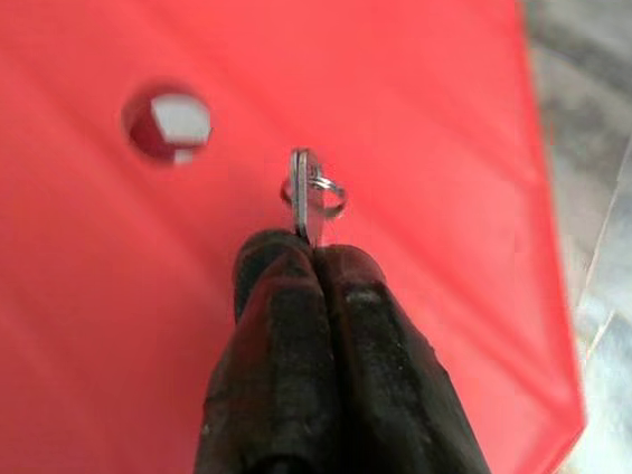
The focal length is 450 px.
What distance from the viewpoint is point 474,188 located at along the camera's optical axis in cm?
13.5

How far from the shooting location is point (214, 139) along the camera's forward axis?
0.448 ft

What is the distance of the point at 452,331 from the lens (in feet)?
0.40

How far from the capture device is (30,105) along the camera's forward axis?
13.8cm

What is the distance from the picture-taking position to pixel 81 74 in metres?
0.14

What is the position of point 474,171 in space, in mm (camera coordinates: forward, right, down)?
(136, 47, -20)

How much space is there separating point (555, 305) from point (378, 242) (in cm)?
5.1

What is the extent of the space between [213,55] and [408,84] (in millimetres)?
64

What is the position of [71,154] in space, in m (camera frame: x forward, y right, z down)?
(0.134, -0.075, -0.025)

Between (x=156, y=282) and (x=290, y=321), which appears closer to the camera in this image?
(x=290, y=321)

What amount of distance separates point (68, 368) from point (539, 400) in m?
0.12

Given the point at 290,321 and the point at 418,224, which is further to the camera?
the point at 418,224

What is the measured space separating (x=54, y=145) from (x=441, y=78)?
12.4 centimetres

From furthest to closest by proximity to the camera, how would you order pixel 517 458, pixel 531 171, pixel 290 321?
1. pixel 531 171
2. pixel 517 458
3. pixel 290 321

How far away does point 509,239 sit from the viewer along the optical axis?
0.13m

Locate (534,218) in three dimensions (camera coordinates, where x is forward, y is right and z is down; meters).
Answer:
(0.133, 0.063, -0.006)

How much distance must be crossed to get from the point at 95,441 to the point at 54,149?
0.09 meters

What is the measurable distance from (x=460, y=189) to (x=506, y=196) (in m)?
0.01

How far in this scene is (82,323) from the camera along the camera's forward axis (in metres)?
0.12

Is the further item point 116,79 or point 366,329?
point 116,79

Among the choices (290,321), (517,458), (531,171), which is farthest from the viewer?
(531,171)

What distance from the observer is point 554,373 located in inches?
4.70

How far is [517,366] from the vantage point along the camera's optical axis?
0.12m
